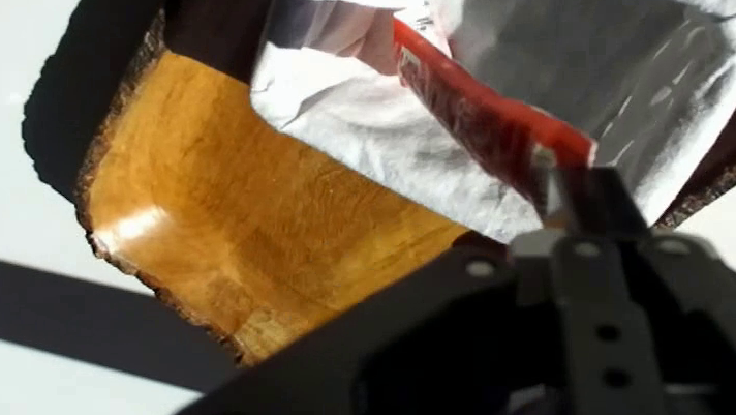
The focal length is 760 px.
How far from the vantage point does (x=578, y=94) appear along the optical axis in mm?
362

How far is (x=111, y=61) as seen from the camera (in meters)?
0.512

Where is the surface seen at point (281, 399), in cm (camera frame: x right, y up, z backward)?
(-1.0, -2.3, -9.7)

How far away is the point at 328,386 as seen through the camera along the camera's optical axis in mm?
98

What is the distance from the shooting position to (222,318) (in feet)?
1.775

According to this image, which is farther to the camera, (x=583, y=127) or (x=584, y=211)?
(x=583, y=127)

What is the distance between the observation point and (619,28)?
33.6cm

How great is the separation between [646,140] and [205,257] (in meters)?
0.328

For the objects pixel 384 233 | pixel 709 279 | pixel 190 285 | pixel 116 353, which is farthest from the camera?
pixel 116 353

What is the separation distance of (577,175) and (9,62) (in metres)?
0.490

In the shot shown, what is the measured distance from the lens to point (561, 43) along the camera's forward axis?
0.353 m

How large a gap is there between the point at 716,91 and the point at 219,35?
0.889 feet

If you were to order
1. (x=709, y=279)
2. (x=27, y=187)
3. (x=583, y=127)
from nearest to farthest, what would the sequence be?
1. (x=709, y=279)
2. (x=583, y=127)
3. (x=27, y=187)

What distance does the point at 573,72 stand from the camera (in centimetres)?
35.8

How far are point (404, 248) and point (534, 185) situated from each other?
1.011ft

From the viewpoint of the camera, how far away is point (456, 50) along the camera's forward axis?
1.232 ft

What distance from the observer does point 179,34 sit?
0.417 meters

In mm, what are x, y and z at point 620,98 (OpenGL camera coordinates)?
(120, 51, -347)

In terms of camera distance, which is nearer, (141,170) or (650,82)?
(650,82)

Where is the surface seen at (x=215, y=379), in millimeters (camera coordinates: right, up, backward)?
(-127, -144, -672)

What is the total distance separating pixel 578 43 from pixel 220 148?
24.5 centimetres

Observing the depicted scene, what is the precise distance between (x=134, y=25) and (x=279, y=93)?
19.2cm

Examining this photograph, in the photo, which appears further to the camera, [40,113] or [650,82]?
[40,113]
